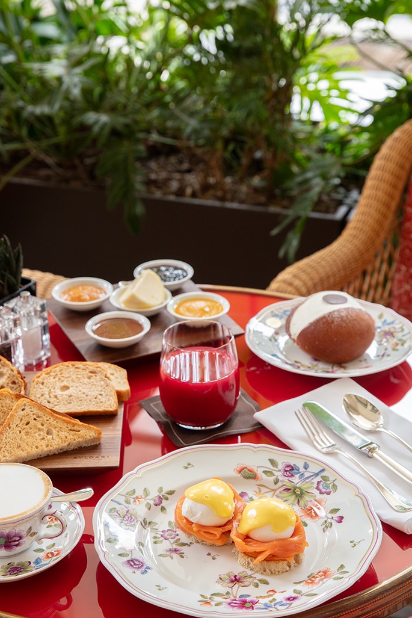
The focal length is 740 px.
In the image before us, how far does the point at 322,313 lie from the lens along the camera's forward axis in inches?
50.1

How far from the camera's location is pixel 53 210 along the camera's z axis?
10.1 ft

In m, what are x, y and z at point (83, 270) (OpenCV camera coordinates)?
(-0.51, -0.16, 3.13)

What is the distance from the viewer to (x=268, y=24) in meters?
2.49

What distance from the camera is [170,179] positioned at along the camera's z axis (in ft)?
10.2

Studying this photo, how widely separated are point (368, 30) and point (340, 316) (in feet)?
4.87

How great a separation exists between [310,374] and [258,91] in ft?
5.10

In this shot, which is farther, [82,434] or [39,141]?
[39,141]

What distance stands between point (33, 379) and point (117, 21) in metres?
2.62

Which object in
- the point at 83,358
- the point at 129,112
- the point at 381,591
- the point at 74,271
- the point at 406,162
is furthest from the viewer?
the point at 74,271

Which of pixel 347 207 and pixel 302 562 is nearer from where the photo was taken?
pixel 302 562

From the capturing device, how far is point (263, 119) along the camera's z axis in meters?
2.62

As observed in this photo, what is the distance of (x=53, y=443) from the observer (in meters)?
0.99

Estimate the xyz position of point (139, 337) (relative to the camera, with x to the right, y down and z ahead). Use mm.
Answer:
(-113, 48, 1273)

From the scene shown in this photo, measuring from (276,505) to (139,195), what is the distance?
2215 millimetres

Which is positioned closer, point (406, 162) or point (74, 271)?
point (406, 162)

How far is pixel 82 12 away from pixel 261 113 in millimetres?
915

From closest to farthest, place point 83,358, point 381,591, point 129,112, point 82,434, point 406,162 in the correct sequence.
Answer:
point 381,591 < point 82,434 < point 83,358 < point 406,162 < point 129,112

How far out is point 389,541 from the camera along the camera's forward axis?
890 mm

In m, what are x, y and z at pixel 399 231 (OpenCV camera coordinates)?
(0.53, -0.21, 2.02)

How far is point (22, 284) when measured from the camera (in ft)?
4.48

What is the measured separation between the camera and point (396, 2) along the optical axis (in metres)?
2.40

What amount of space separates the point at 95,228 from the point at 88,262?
0.49 ft
